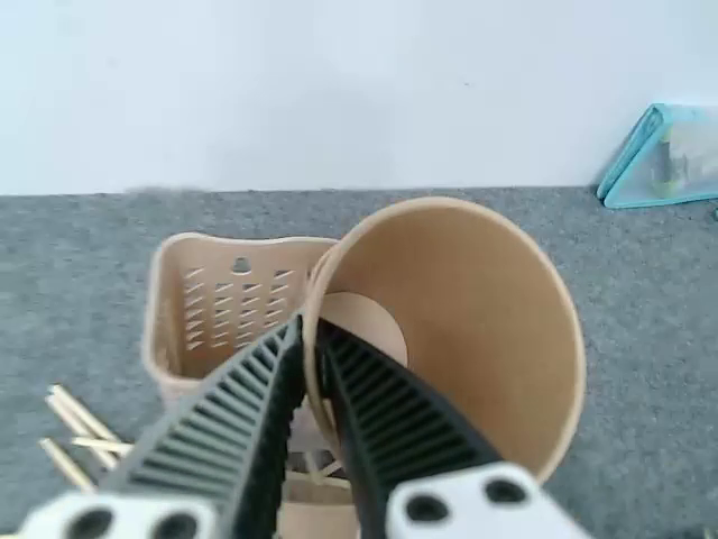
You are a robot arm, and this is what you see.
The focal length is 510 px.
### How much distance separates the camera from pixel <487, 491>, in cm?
7.7cm

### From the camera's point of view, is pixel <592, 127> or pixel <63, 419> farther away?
pixel <592, 127>

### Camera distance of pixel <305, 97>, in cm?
45.4cm

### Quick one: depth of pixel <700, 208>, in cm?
63.3cm

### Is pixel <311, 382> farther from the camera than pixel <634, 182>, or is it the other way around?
pixel <634, 182>

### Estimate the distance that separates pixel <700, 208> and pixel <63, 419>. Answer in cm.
71.5cm

